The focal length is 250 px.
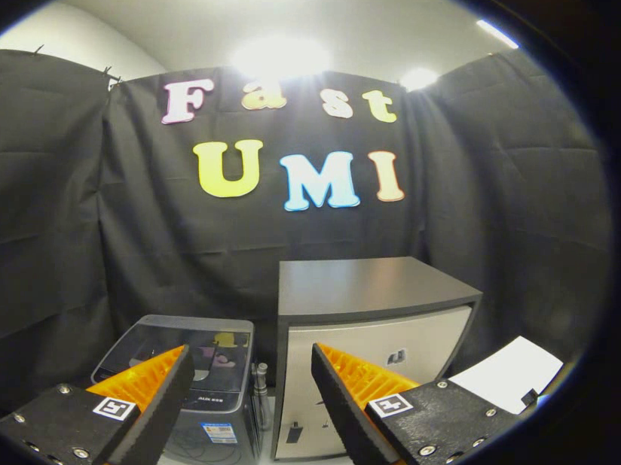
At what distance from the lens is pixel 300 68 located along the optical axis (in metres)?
1.190

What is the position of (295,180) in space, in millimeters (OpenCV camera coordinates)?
(-61, -281, 1133)

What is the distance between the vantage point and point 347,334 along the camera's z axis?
0.346 metres

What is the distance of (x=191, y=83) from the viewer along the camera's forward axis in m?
1.000

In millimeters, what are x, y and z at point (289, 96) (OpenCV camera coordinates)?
(-68, -848, 1150)

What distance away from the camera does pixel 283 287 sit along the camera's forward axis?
451mm

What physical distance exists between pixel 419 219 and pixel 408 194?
0.159m

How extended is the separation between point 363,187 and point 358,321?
3.114 feet

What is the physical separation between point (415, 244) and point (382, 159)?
0.533 m

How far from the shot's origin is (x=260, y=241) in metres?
1.079

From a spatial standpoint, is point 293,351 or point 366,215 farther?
point 366,215

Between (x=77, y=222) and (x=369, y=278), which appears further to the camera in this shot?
(x=77, y=222)

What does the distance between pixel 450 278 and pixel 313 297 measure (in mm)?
334

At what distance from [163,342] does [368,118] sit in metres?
1.496

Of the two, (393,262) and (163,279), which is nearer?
(393,262)

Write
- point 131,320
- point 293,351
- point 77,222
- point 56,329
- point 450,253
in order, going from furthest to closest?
1. point 450,253
2. point 131,320
3. point 77,222
4. point 56,329
5. point 293,351

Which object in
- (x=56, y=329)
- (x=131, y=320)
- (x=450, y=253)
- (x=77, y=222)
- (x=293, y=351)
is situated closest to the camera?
(x=293, y=351)

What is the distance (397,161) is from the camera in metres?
1.246

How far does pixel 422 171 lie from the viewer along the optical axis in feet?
4.136

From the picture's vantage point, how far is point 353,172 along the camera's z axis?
1.185 metres

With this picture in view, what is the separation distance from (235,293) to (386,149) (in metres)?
1.146

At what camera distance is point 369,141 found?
122.2 cm

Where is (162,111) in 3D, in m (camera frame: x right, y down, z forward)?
(-0.702, -0.739, 0.951)
